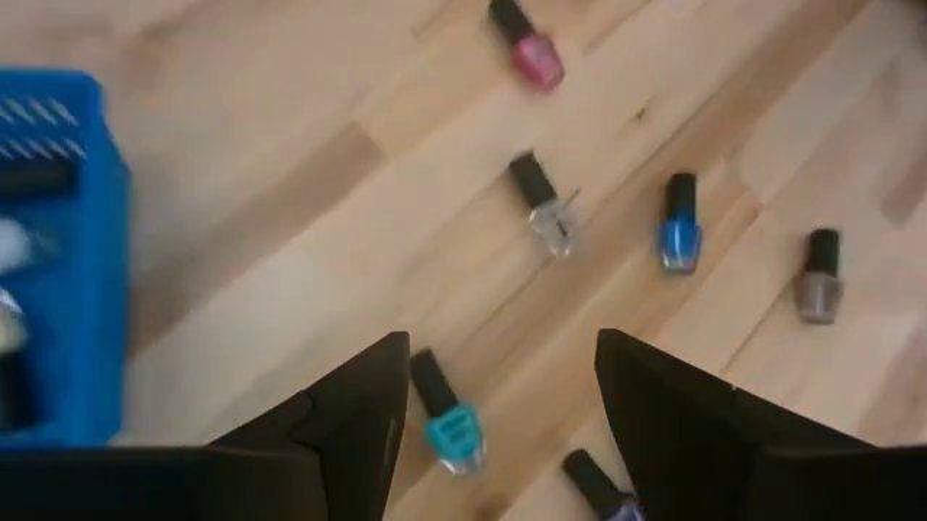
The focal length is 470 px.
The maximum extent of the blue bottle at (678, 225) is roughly 0.062m.
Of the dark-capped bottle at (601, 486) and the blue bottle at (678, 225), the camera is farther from the blue bottle.
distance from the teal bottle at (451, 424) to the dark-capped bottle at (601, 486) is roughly 0.086m
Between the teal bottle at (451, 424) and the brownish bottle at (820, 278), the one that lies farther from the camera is the brownish bottle.
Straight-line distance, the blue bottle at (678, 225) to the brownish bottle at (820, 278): 0.107m.
